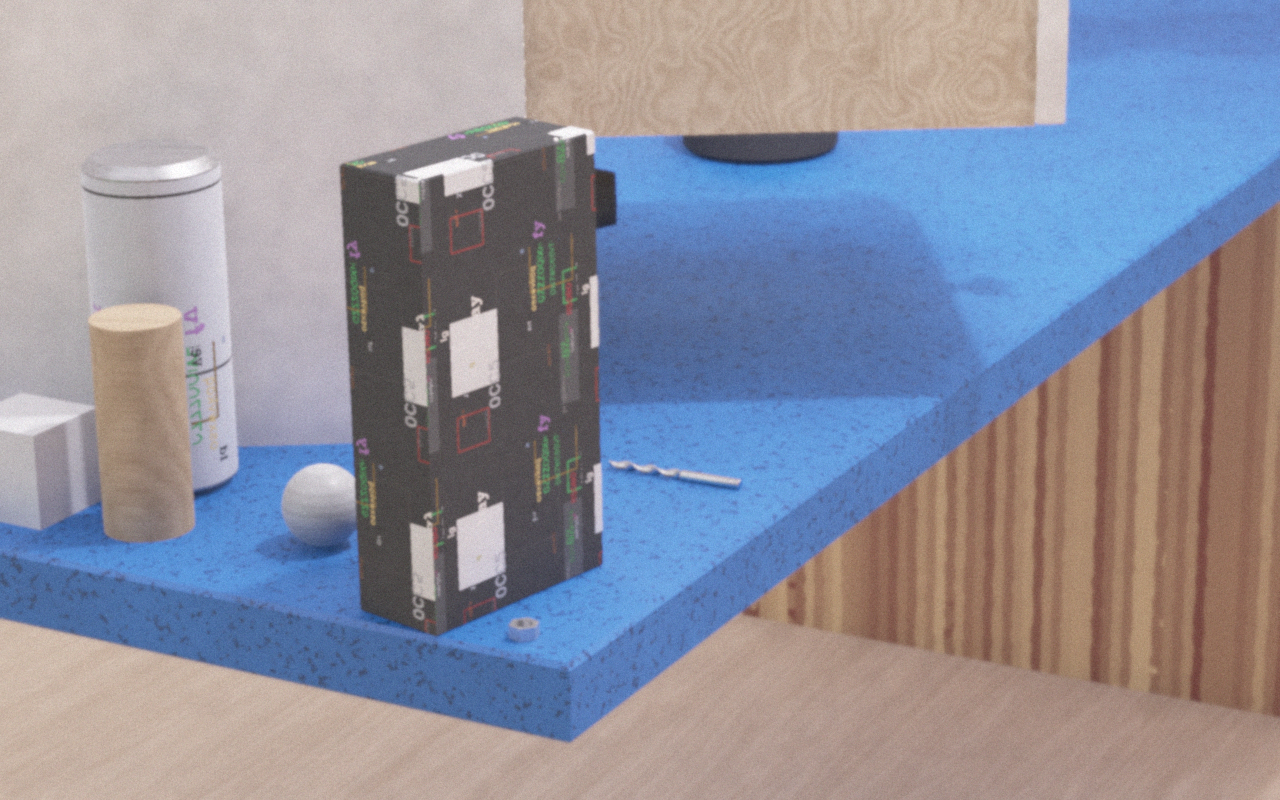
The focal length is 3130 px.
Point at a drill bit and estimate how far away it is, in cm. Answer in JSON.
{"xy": [681, 475], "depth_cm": 123.2}
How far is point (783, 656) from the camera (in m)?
2.591
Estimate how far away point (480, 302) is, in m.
1.071
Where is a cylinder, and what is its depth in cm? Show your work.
Position in the image: (142, 422)
Edge pixels: (134, 304), (149, 542)
Apparent size = sqrt((149 - 134)^2 + (542 - 304)^2) = 238 px
Real size ≈ 9.0 cm
Depth = focal length * real size / apparent size = 3130 * 9.0 / 238 = 118.4 cm
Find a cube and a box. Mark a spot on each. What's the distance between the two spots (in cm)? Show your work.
Cube: pixel (46, 460), depth ≈ 119.1 cm
Box: pixel (473, 369), depth ≈ 107.5 cm
Gap across the image ≈ 17.2 cm
Depth gap = 119.1 - 107.5 = 11.6 cm
Total distance = sqrt(gap across the image^2 + depth gap^2) = sqrt(17.2^2 + 11.6^2) = 20.7 cm
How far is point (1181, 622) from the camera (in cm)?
247.8
